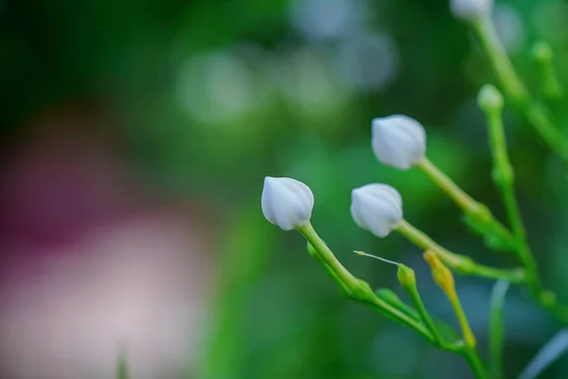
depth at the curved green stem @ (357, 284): 16.9 centimetres.
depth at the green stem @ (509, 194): 19.7 centimetres.
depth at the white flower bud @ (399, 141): 18.4 centimetres.
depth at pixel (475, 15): 21.6 centimetres.
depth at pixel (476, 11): 21.6 centimetres.
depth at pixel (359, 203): 17.5 centimetres.
